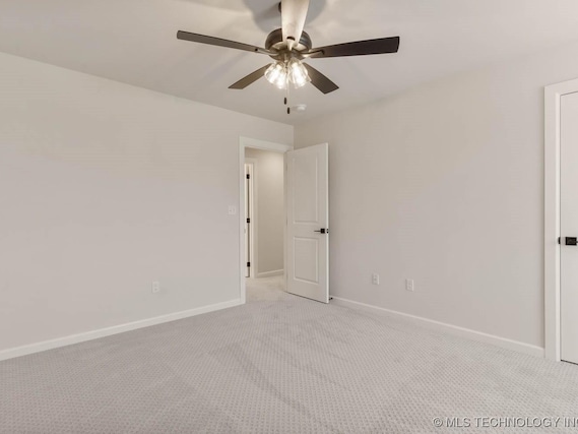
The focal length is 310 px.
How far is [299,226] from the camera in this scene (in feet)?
14.4

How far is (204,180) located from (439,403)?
3.07 metres

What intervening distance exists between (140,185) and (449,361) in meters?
3.24

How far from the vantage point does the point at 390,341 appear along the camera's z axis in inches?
112

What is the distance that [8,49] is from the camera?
8.15 feet

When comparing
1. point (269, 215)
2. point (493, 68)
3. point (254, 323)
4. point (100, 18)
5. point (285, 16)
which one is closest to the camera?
point (285, 16)

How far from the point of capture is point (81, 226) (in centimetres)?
291

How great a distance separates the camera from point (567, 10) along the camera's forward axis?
1993mm

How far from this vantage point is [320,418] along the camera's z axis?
1.79 metres

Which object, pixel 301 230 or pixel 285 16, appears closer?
pixel 285 16

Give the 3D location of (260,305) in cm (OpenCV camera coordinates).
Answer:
(-36, 112, 399)

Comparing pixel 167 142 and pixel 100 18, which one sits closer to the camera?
pixel 100 18

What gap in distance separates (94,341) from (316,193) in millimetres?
2858

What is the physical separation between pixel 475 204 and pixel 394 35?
1.62 metres

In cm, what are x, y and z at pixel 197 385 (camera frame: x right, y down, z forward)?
(-62, 114, 214)

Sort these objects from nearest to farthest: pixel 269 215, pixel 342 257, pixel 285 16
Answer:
1. pixel 285 16
2. pixel 342 257
3. pixel 269 215

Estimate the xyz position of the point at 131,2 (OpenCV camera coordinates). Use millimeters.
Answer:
(-954, -1300, 1915)

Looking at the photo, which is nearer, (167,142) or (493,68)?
(493,68)

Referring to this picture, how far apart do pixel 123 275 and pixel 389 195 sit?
2909 mm

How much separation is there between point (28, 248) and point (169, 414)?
75.1 inches

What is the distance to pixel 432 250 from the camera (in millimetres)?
3143

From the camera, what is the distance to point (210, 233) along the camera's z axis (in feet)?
12.4

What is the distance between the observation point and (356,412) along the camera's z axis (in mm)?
1836
